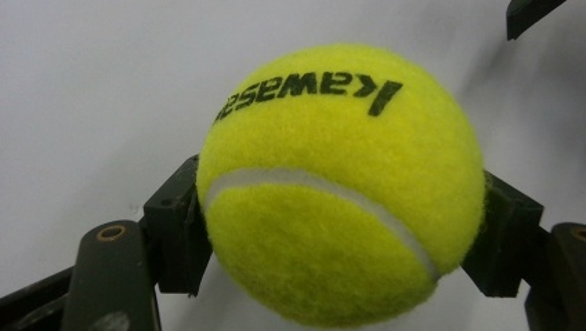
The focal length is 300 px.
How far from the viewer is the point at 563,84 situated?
21.1 centimetres

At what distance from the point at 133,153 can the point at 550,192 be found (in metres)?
0.234

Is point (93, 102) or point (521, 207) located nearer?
point (521, 207)

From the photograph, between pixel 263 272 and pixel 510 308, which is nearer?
pixel 263 272

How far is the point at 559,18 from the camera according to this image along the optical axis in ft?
0.773

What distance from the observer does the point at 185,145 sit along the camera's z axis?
14.7 cm

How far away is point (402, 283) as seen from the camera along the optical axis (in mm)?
54

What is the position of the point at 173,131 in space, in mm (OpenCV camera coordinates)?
(-59, -16, 148)

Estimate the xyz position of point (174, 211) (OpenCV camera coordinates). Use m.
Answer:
(-0.027, 0.011, 0.070)

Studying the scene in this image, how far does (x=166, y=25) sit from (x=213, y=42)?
28mm

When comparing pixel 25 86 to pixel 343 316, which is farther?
pixel 25 86

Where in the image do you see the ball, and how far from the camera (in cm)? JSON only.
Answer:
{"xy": [339, 184], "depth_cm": 5.0}

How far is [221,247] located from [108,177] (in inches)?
3.98

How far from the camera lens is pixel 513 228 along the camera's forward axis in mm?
71

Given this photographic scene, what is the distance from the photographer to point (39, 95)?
0.465ft

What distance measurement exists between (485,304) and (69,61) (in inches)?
9.50

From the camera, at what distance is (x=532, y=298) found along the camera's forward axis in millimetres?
70

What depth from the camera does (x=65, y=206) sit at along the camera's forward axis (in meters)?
0.128
